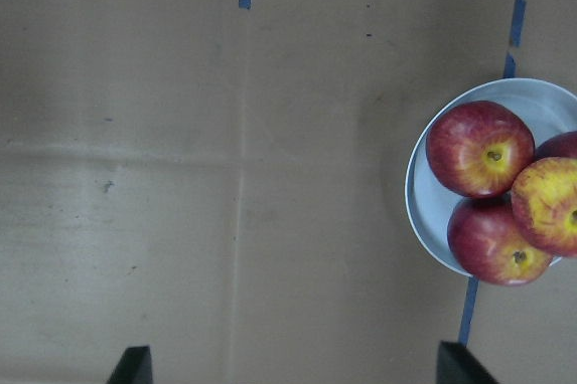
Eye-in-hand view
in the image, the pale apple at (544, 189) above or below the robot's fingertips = above
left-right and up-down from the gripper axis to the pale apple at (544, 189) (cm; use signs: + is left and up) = -19.1, +3.9
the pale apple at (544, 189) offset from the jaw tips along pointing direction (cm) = 17.9
